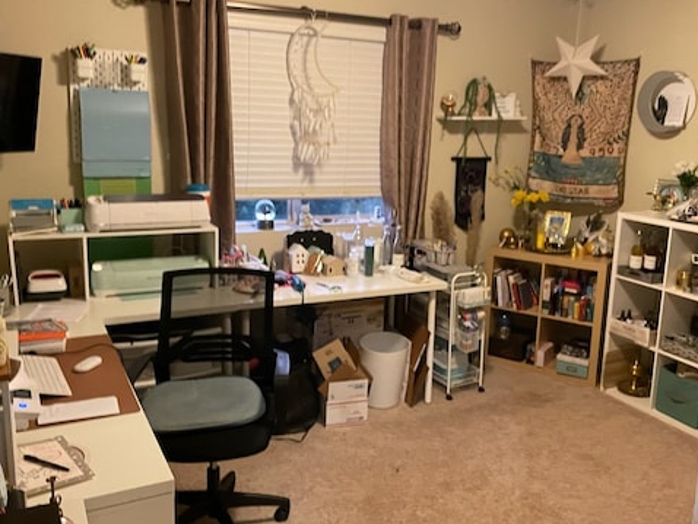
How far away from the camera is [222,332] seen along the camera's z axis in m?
2.87

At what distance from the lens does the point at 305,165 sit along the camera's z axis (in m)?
3.76

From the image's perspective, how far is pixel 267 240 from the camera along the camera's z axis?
147 inches

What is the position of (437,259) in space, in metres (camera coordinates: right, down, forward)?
(0.52, -0.02, 3.74)

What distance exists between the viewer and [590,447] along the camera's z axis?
3.11 meters

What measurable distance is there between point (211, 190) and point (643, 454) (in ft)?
8.28

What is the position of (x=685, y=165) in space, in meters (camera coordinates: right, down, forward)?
(1.84, -0.53, 3.42)

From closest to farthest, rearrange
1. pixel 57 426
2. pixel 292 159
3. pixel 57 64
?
pixel 57 426 < pixel 57 64 < pixel 292 159

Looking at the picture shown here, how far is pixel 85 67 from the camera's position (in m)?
3.10

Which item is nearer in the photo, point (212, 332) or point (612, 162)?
point (212, 332)

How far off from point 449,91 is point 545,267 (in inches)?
49.4

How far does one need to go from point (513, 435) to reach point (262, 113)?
2.17 m

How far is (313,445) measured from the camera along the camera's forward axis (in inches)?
123

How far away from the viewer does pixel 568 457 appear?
3013 mm

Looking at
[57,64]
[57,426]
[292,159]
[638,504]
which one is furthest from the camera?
[292,159]

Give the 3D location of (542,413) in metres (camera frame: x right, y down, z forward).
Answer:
(1.05, 0.83, 3.46)

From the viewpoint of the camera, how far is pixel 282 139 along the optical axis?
3663mm

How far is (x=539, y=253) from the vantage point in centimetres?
396

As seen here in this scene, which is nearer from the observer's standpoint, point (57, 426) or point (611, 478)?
point (57, 426)

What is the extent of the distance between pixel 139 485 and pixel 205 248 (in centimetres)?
183

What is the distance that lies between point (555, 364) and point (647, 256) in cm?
93

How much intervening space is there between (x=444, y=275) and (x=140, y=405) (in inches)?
73.9

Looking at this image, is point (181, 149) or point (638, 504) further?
point (181, 149)
